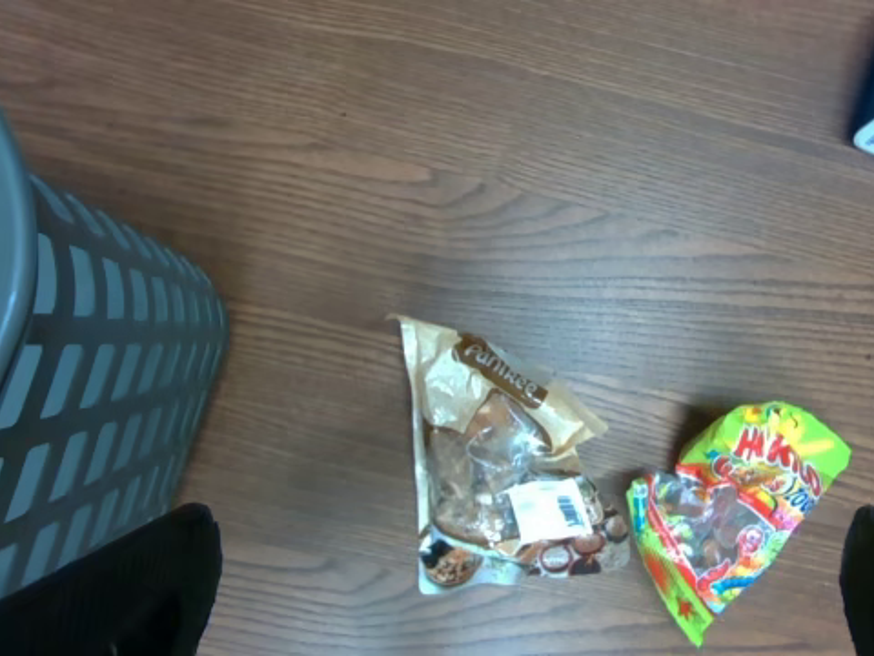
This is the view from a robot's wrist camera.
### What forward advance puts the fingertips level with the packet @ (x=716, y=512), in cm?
Approximately 23.5 cm

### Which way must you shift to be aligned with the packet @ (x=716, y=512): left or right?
Right

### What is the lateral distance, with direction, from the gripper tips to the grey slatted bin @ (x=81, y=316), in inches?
6.2 in to the left

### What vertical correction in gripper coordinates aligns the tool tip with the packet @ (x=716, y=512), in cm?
21.6 cm down

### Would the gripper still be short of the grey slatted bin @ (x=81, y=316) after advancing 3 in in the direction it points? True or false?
True

